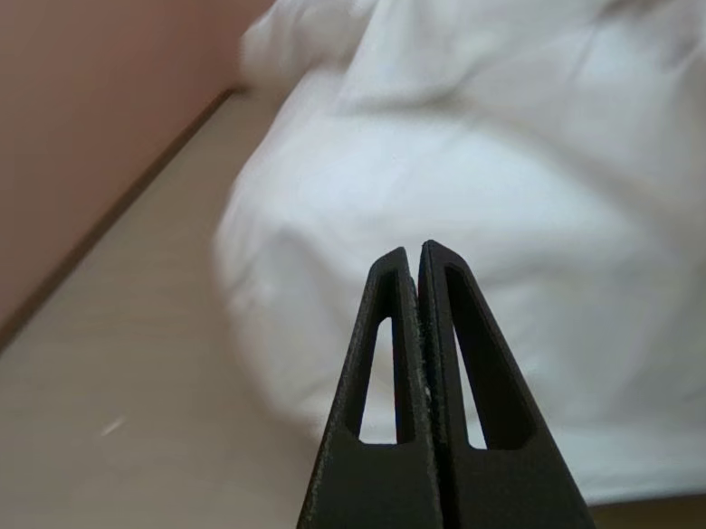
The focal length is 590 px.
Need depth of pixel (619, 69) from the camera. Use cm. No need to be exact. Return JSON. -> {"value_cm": 46}
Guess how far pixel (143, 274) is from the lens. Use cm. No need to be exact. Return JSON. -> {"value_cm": 144}
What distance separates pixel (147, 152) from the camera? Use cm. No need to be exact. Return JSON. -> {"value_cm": 189}
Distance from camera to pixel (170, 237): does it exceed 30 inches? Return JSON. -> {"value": true}
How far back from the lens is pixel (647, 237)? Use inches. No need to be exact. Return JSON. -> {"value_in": 18}
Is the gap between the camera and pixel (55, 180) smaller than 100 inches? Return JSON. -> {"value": true}
